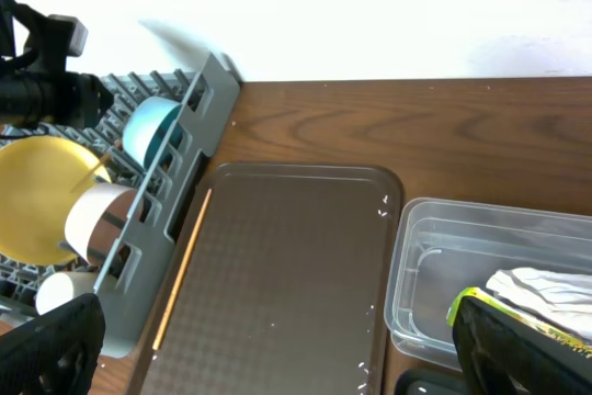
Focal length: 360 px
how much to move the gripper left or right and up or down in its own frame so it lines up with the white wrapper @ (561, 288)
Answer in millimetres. Right by 271 mm and down by 147 mm
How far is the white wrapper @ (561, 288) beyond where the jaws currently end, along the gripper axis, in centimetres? 19.8 cm
